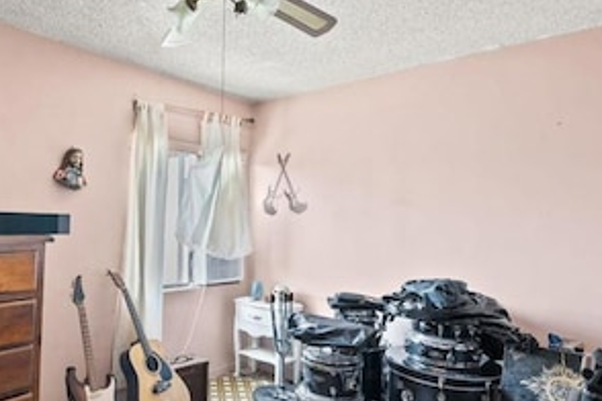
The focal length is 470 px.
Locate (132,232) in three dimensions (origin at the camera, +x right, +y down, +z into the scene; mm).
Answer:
(-1140, 210, 2891)

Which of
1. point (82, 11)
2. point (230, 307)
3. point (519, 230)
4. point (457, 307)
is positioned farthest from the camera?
point (230, 307)

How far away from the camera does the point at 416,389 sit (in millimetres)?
2525

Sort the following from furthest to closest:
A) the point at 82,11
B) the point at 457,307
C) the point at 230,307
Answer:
the point at 230,307
the point at 457,307
the point at 82,11

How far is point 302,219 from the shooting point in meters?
3.89

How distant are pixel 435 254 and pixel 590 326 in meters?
0.85

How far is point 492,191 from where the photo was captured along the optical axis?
318cm

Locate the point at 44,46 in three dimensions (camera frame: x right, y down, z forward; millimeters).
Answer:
(-1513, -908, 2476)

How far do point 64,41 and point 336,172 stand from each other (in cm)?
215

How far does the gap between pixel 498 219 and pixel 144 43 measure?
2.37 m

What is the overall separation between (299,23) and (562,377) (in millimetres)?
1987

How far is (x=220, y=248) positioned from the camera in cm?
322

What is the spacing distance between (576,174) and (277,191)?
1965 millimetres

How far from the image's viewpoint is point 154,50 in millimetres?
2796

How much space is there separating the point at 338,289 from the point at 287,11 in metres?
2.38

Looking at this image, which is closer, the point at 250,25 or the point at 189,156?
the point at 250,25

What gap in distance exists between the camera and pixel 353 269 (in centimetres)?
364

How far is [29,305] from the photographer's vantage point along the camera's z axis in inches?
72.3

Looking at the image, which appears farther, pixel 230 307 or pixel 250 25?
pixel 230 307

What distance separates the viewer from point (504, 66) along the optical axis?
3.16 m

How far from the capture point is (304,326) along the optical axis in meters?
2.74

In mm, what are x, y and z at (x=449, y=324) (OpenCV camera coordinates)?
(698, 641, 2601)

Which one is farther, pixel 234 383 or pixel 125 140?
pixel 234 383
